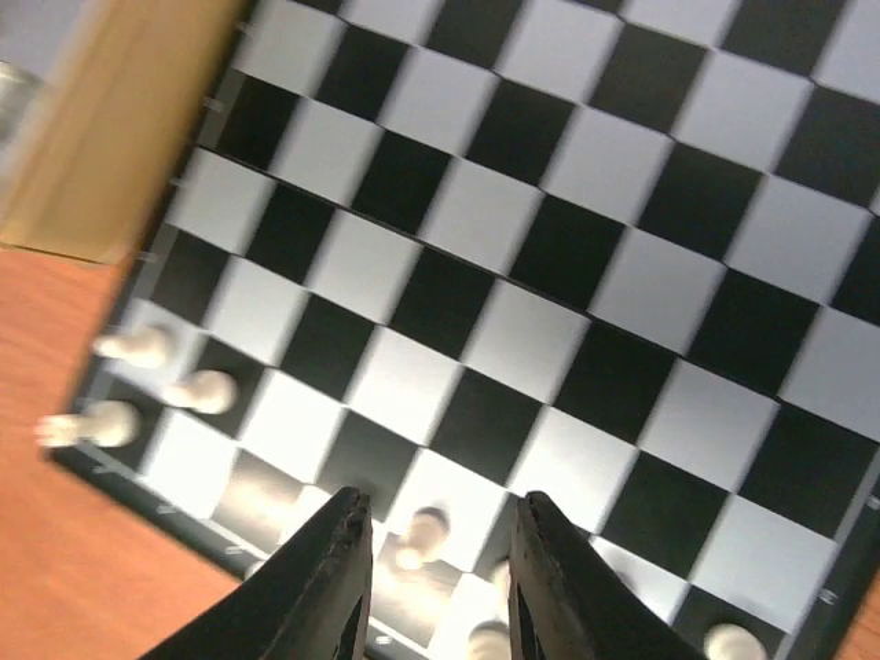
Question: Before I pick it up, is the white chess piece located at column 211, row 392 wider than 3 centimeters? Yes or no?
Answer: no

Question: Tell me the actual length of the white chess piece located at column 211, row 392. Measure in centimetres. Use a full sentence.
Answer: The maximum extent of the white chess piece located at column 211, row 392 is roughly 2 centimeters.

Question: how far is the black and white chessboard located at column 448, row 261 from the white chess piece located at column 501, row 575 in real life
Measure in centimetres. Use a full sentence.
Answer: The 3D distance between the white chess piece located at column 501, row 575 and the black and white chessboard located at column 448, row 261 comes to 11 centimeters.

